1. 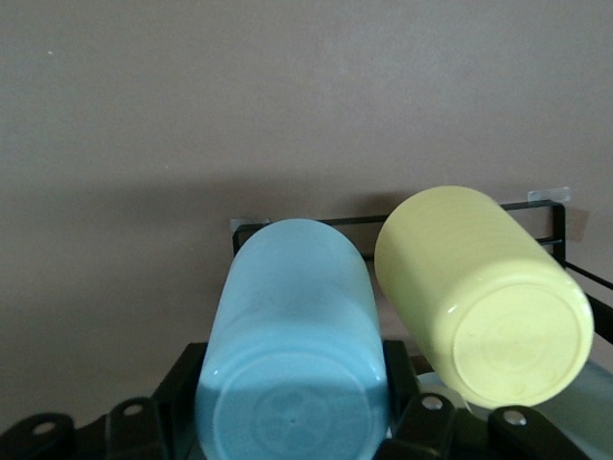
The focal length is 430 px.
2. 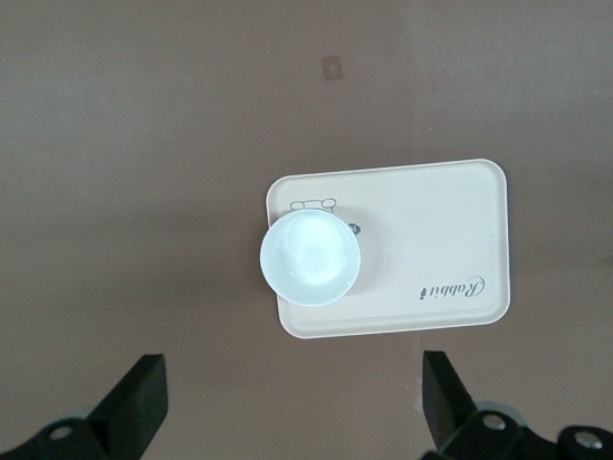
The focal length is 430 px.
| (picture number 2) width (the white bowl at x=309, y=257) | 0.118m |
